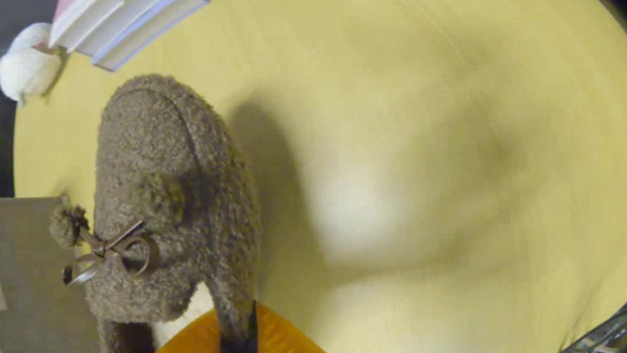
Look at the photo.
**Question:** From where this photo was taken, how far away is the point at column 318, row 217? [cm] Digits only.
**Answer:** 22.1

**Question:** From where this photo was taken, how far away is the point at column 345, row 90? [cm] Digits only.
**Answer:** 22.5

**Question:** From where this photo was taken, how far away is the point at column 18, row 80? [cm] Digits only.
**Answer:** 28.8

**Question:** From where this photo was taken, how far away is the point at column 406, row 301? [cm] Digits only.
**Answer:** 19.8

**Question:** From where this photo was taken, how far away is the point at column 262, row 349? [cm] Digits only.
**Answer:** 9.4

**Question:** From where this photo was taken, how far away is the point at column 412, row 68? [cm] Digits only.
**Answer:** 21.2

